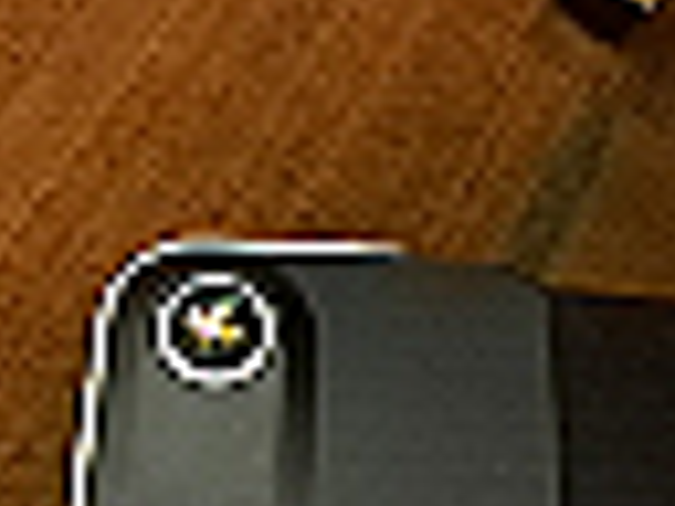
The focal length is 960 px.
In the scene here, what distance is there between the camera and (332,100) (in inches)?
33.02

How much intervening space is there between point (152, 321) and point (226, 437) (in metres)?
0.066

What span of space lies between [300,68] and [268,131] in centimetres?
6.9

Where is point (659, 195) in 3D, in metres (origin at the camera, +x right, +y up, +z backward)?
(0.298, 0.054, -0.868)

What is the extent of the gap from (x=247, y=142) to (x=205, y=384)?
39.0 centimetres

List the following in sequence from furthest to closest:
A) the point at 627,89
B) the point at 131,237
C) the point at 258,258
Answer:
1. the point at 627,89
2. the point at 131,237
3. the point at 258,258

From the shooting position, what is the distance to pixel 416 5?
2.927ft

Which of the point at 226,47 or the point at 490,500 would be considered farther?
the point at 226,47

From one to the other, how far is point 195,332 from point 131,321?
31 mm

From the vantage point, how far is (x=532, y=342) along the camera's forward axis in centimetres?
48.2

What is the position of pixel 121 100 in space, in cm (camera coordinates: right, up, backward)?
(-17.2, 12.2, -80.7)

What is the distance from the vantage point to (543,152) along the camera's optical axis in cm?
86.1

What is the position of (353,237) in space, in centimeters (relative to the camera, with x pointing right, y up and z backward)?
(1.4, 1.2, -79.9)

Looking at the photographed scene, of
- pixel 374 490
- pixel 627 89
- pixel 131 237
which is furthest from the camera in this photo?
pixel 627 89

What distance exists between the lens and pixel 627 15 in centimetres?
88.6

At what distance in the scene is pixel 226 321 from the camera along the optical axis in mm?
460

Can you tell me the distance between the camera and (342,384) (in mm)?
461

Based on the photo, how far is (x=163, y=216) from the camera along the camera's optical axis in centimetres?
77.6

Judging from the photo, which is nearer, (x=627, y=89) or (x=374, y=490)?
(x=374, y=490)

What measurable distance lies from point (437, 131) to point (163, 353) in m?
0.454

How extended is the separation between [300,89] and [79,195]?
0.204m

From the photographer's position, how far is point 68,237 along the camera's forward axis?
0.758m
